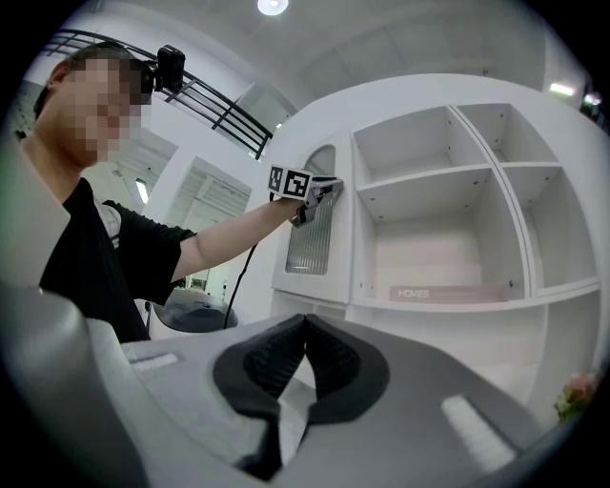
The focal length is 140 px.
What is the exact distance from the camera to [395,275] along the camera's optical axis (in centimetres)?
46.0

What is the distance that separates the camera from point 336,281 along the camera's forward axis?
0.35 metres

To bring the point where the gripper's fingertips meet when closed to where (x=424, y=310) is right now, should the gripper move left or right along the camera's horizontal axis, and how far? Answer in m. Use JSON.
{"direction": "right", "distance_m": 0.244}

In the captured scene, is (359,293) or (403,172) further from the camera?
(403,172)

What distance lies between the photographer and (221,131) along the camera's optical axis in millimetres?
1615

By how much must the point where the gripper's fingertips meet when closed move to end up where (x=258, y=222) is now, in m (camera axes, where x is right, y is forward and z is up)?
(-0.101, 0.213, 0.098)

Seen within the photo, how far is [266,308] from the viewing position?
34.29 inches

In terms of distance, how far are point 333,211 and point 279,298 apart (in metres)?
0.35

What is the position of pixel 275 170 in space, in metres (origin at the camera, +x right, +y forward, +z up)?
(-0.065, 0.290, 0.157)

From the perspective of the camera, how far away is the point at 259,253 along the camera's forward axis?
1114 millimetres

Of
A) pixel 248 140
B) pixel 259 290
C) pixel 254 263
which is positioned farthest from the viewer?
pixel 248 140

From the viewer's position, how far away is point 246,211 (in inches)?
63.30

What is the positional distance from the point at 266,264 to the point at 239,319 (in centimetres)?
53.6

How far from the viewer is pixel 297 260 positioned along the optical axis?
46.4 centimetres

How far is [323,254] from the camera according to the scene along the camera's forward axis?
0.41m

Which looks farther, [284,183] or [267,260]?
[267,260]

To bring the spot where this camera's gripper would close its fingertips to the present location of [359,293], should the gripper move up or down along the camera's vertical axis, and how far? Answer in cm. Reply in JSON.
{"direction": "down", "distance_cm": 8.1}

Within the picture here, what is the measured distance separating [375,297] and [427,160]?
646mm

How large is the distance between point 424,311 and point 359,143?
0.65m

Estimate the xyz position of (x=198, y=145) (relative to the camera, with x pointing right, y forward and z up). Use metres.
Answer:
(-1.182, 1.188, 1.070)

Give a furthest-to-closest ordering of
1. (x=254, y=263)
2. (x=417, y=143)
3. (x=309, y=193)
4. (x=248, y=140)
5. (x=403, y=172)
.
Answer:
(x=248, y=140) > (x=254, y=263) > (x=403, y=172) > (x=417, y=143) > (x=309, y=193)

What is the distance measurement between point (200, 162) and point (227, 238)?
165.8 centimetres

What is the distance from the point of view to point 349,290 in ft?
1.08

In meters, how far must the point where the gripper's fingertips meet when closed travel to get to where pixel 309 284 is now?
0.31

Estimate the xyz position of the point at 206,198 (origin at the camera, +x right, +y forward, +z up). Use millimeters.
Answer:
(-1845, 2299, 809)

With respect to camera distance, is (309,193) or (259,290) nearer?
(309,193)

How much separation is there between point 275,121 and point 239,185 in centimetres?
335.4
